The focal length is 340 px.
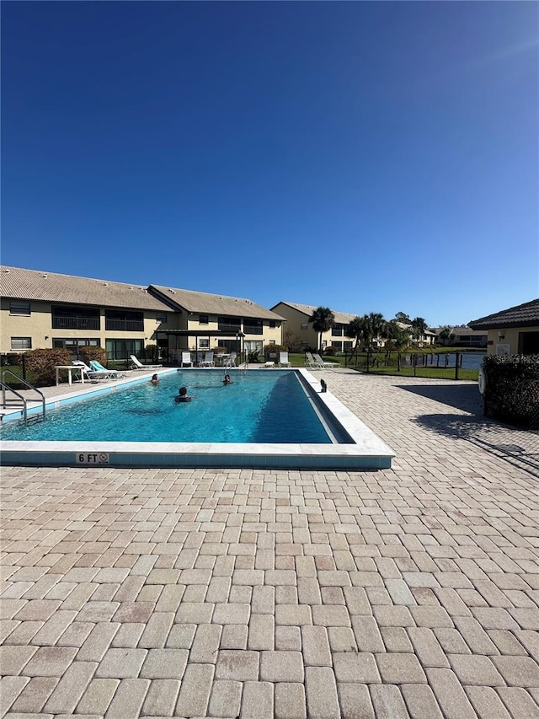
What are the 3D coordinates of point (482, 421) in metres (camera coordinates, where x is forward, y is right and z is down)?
(8.41, 5.31, 1.54)

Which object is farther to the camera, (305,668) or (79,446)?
(79,446)

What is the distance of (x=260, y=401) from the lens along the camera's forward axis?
1327cm

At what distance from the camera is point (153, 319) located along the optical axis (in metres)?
34.6

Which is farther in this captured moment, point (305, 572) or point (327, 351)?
point (327, 351)

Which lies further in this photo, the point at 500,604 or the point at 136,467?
the point at 136,467

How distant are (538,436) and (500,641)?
20.9ft

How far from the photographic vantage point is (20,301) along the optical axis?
2594 centimetres

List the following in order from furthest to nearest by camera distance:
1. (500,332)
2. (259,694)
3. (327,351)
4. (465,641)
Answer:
(327,351) → (500,332) → (465,641) → (259,694)

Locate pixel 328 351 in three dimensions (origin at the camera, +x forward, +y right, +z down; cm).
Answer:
(4778, 843, -120)

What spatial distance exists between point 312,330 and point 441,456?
4779 cm

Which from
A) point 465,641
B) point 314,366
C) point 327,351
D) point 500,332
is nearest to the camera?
point 465,641

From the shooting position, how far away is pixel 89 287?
105 ft

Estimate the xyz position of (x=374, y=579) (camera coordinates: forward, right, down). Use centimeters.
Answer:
(270, 84, 176)

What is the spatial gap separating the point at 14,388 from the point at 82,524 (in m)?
13.3

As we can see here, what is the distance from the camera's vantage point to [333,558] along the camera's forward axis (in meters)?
2.98

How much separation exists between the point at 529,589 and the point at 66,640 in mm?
3346

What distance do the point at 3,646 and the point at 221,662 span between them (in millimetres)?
1381

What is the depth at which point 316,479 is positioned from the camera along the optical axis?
15.8 feet

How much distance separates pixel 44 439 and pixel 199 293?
121ft

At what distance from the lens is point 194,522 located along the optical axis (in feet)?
11.7

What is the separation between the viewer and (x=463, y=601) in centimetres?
249

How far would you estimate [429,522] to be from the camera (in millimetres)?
3623
